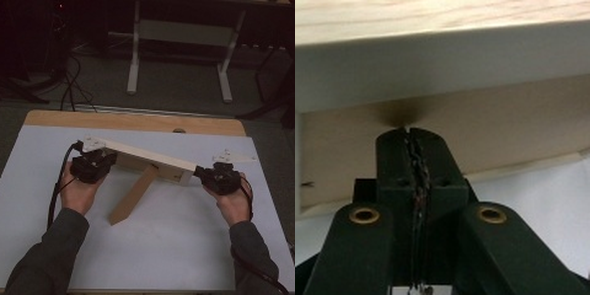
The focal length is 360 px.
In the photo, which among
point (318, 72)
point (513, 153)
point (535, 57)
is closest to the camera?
point (318, 72)

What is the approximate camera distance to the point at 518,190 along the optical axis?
0.908ft

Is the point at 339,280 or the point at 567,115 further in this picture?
the point at 567,115

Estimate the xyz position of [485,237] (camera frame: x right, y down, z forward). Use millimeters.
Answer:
(8, 17, 69)

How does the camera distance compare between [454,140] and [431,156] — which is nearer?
[431,156]

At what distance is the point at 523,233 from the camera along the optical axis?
2.83 inches

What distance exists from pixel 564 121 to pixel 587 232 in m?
0.106

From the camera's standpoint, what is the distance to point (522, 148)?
234 millimetres

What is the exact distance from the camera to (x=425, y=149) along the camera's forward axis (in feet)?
0.320

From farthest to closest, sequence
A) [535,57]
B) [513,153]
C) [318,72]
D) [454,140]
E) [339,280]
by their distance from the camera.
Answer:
1. [513,153]
2. [454,140]
3. [535,57]
4. [318,72]
5. [339,280]

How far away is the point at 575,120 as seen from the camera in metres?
0.202

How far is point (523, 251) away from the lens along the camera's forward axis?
66mm

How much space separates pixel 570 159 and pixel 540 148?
73 millimetres

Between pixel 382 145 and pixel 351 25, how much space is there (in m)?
0.040

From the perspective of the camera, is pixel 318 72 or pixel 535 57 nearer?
pixel 318 72

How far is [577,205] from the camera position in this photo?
28.2cm

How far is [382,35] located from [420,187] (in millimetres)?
36

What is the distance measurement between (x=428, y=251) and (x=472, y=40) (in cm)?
4.9

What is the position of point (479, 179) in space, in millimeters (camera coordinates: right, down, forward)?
(26, 23, 270)

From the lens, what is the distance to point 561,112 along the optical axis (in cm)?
18.1

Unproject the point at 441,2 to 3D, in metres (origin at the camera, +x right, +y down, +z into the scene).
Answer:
(0.000, -0.031, 0.077)

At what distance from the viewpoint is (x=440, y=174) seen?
8.5 cm
